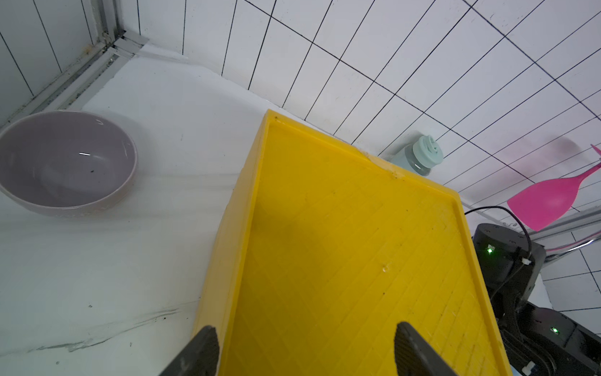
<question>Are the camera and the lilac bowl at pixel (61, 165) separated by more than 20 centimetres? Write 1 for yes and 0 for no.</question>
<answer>1</answer>
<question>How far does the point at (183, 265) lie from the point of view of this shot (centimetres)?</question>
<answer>About 30.3 centimetres.</answer>
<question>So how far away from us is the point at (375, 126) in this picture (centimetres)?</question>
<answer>The point at (375, 126) sits about 55.3 centimetres away.</answer>
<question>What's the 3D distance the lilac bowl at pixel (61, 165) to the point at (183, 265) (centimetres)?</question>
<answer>approx 17.7 centimetres</answer>
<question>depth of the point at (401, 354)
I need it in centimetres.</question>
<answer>I'd estimate 8.5 centimetres.</answer>
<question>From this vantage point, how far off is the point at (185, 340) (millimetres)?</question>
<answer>271 millimetres, roughly.</answer>
